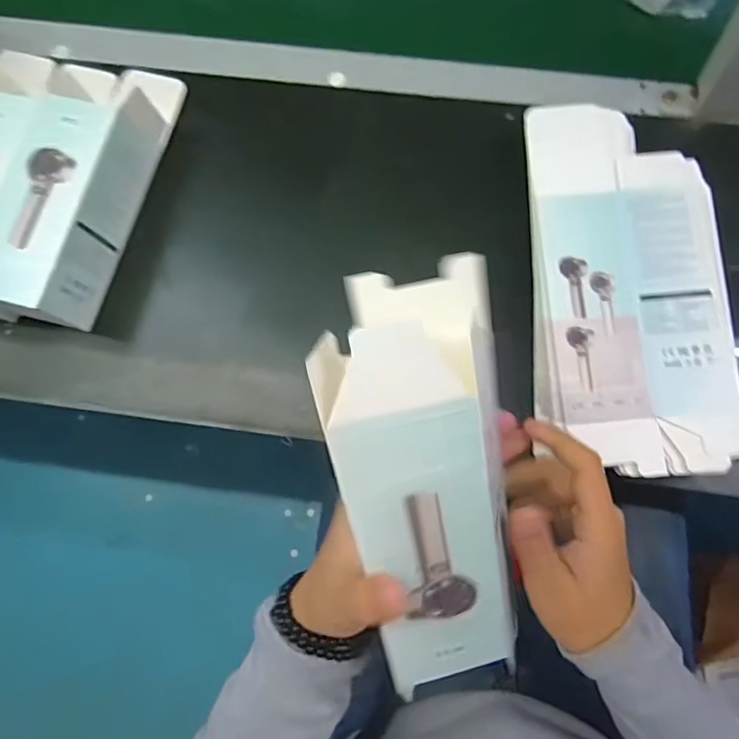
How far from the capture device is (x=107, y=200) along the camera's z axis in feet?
1.452

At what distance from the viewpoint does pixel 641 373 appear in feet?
1.095

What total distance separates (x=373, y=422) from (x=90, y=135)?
0.360m

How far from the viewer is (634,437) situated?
327 millimetres

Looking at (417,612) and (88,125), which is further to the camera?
(88,125)

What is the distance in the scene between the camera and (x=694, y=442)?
1.052ft

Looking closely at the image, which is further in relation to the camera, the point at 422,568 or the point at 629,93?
the point at 629,93

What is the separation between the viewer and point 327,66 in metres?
0.483

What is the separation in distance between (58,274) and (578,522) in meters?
0.387

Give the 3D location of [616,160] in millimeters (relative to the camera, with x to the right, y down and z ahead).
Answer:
(182, -152, 372)

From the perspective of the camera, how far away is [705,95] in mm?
405

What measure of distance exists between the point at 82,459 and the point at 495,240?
109.8 centimetres

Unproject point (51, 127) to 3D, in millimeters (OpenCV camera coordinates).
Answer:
(-230, -179, 433)

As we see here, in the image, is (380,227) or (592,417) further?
(380,227)

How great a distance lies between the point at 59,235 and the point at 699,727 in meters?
0.520

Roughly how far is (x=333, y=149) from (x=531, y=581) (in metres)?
0.373

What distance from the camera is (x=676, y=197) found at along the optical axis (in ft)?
1.166

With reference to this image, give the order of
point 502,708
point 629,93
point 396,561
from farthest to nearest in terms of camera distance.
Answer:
point 629,93 > point 502,708 > point 396,561

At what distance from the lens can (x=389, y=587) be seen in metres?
0.217

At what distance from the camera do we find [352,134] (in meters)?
0.461

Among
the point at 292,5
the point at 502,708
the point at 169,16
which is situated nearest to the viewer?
the point at 502,708

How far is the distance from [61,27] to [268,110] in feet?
0.764

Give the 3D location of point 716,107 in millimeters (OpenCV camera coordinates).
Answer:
(285, -214, 406)
